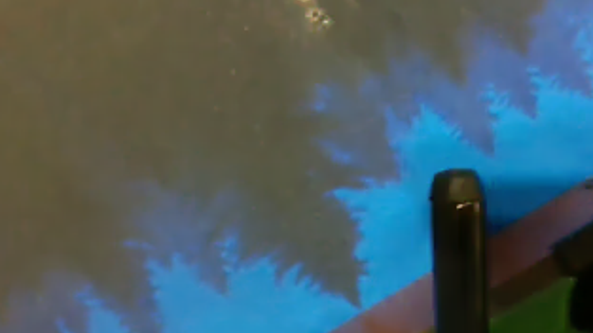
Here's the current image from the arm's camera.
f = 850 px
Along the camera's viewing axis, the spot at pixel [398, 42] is 36.1 cm out.
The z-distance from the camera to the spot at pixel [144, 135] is 37.3 cm.
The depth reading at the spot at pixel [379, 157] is 36.6 cm.
